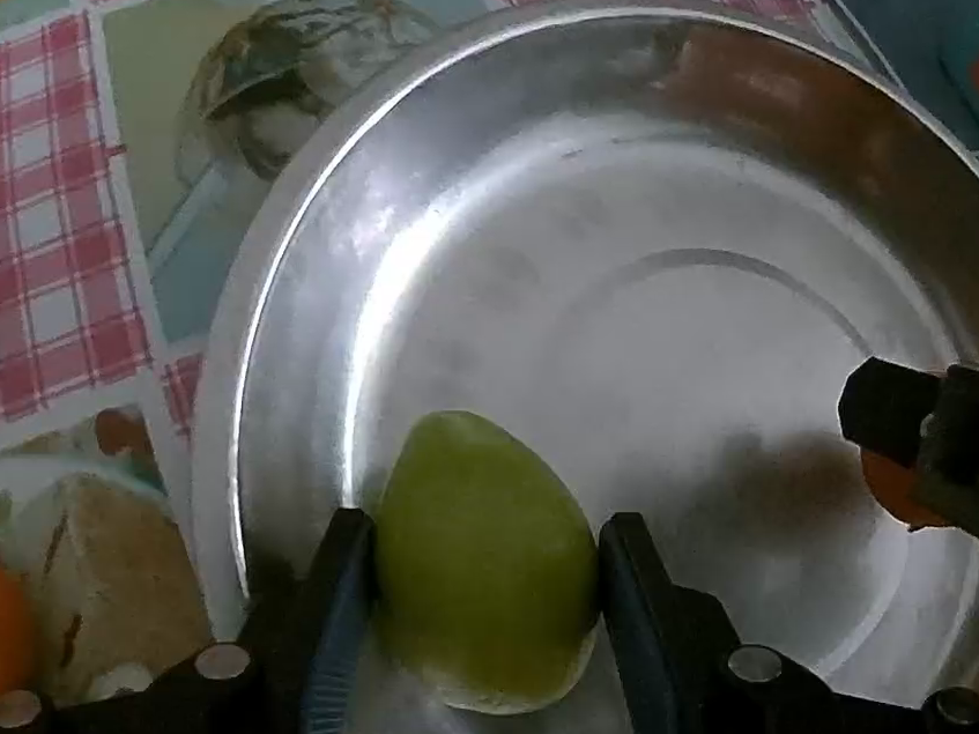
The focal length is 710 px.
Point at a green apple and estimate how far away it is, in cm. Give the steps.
Location: (482, 536)
Edge pixels: (376, 561), (595, 561)
Apparent span = 595 − 376 = 219 px
Physical span ≈ 3.6 cm
Distance = focal length × physical span ÷ apparent span = 710 × 3.6 ÷ 219 = 11.7 cm
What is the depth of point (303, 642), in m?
0.084
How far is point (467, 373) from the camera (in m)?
0.156
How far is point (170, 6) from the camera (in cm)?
18.2
